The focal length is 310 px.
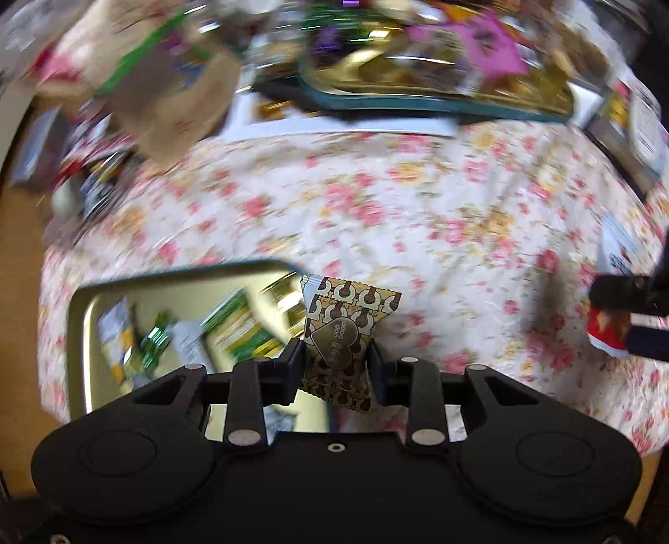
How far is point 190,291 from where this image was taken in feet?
0.904

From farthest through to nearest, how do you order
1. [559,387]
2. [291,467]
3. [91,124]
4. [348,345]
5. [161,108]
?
1. [91,124]
2. [161,108]
3. [559,387]
4. [348,345]
5. [291,467]

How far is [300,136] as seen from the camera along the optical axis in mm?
270

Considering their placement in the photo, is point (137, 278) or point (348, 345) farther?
point (137, 278)

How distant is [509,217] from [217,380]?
0.267 metres

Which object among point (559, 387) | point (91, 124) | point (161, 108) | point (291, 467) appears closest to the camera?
point (291, 467)

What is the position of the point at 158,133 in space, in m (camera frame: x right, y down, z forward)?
(-0.189, -0.146, 0.265)

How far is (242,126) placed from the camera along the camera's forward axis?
287 mm

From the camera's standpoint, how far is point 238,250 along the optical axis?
280mm

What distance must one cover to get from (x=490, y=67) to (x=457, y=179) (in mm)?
121

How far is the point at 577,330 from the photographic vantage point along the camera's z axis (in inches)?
8.86

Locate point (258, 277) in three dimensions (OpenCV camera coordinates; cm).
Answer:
(-7.0, 0.4, 26.9)

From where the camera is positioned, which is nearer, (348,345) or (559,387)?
(348,345)

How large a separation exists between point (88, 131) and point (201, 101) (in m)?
0.232

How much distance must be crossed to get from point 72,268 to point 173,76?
10.68 inches

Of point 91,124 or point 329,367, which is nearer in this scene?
point 329,367

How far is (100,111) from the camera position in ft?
0.979

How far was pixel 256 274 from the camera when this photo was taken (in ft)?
0.880

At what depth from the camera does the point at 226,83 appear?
11.19 inches

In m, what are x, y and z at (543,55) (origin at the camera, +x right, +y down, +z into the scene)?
(0.222, -0.234, 0.219)

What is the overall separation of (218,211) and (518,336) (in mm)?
302

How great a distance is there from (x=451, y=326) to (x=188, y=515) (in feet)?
0.782

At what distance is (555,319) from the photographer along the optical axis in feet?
0.756
